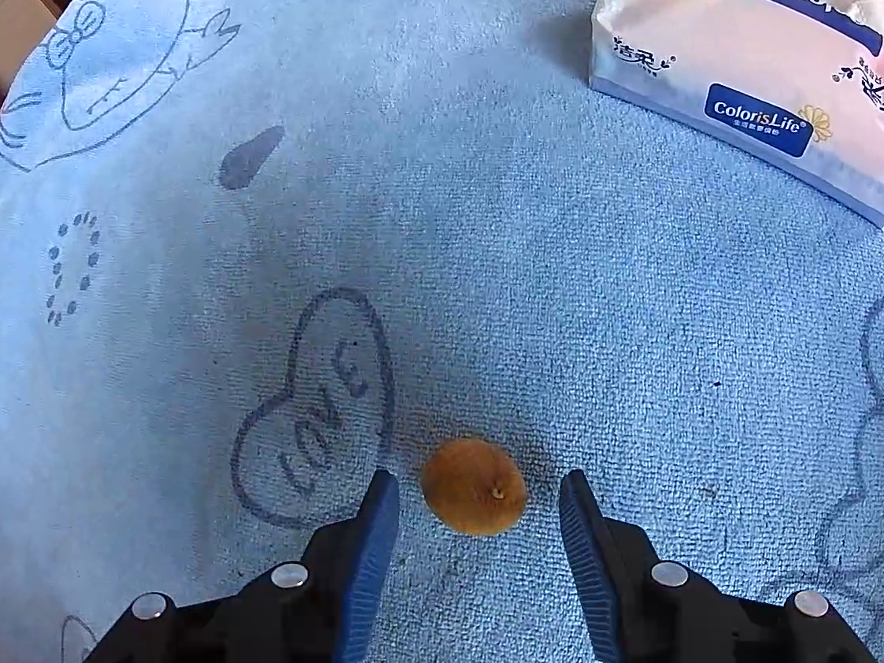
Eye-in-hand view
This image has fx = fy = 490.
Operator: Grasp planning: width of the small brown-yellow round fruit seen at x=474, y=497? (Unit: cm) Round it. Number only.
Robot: 3
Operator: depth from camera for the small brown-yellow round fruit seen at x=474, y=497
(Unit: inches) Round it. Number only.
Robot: 5
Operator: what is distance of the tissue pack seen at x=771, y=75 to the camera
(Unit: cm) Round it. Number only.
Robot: 11
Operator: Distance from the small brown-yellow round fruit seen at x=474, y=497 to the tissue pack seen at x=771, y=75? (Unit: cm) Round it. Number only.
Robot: 15
